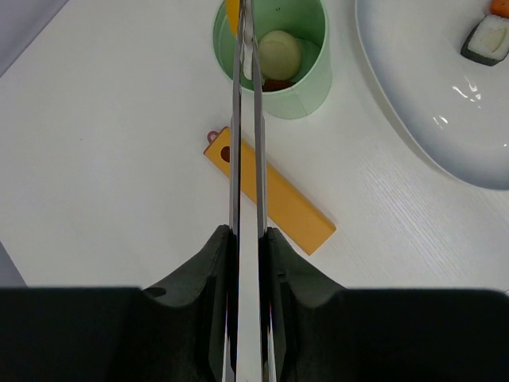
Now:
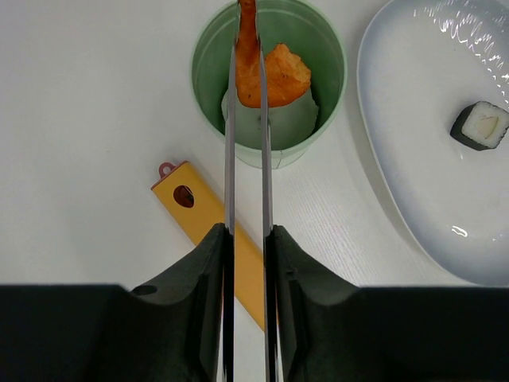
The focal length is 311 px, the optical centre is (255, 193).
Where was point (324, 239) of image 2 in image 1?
[350, 173]
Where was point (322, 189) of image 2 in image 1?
[343, 129]
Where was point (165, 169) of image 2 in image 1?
[212, 136]
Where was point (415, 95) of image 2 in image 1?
[419, 25]
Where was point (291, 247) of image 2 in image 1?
on the gripper
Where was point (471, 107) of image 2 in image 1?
[479, 22]
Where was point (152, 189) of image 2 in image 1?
[204, 153]
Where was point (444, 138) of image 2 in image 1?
[454, 60]
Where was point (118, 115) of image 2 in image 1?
[169, 100]
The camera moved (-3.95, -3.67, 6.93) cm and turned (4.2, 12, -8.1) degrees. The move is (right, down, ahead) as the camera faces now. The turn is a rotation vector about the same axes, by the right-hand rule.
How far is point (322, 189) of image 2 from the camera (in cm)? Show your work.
Match in image 1: (343, 129)
Lens distortion: small
With the camera's turn undone = (343, 129) rotated by (-4.2, -12, 8.1) degrees = (281, 162)
Disparity in x = 281 - 322 = -41 px
Pixels from centre = 281 - 255 = 26 px
Depth = (focal length * move right - pixels from centre * move ahead) / disparity = (311 * (-3.95) - 26 * 6.93) / (-41) = (-1228.45 - 180.18) / (-41) = -1408.63 / (-41) = 34.4 cm
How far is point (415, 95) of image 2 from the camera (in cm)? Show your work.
Match in image 1: (419, 25)
Lens distortion: small
With the camera's turn undone = (419, 25) rotated by (-4.2, -12, 8.1) degrees = (357, 83)
Disparity in x = 357 - 415 = -58 px
Pixels from centre = 357 - 255 = 102 px
Depth = (focal length * move right - pixels from centre * move ahead) / disparity = (311 * (-3.95) - 102 * 6.93) / (-58) = (-1228.45 - 706.86) / (-58) = -1935.31 / (-58) = 33.4 cm
